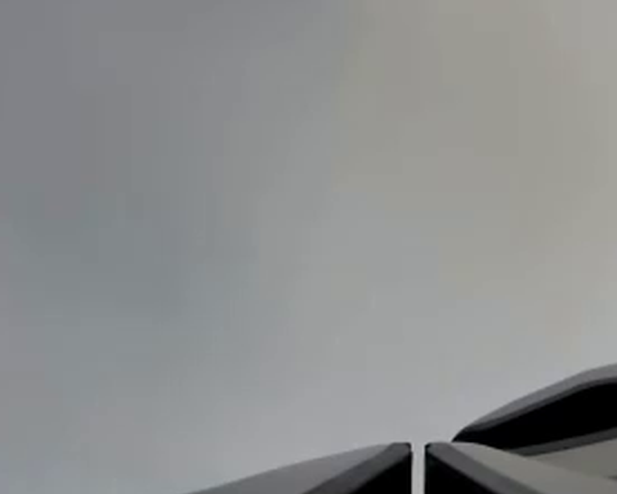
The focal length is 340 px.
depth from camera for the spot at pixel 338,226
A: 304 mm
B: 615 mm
A: 304 mm
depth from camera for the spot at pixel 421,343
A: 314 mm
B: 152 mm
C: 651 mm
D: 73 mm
A: 314 mm
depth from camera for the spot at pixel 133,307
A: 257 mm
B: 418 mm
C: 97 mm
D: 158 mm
A: 257 mm
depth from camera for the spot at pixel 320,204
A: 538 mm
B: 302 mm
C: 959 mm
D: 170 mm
B: 302 mm
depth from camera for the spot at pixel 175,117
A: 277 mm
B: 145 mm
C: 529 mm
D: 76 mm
A: 277 mm
